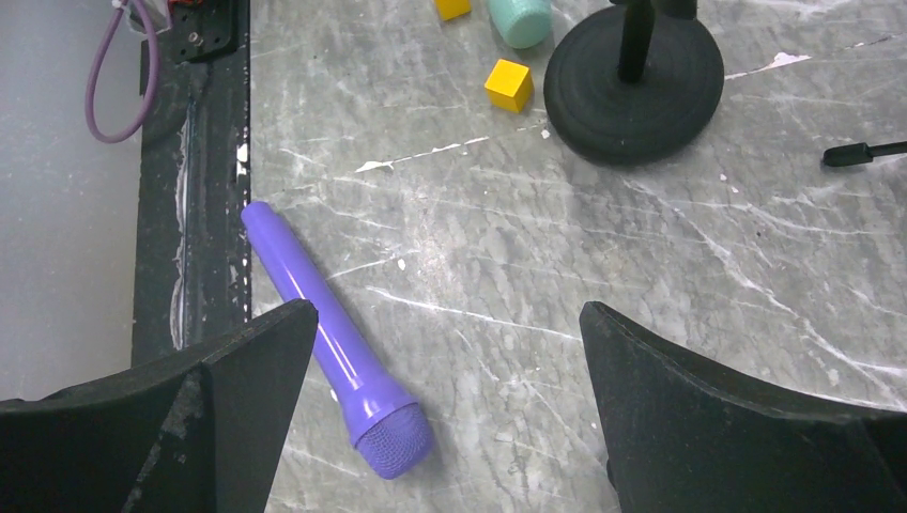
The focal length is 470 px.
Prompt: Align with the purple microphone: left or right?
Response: left

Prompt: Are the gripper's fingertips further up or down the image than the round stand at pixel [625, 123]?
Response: down

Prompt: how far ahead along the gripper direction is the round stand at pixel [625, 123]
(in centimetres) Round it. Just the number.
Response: 18

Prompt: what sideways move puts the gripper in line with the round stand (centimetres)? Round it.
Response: 11 right

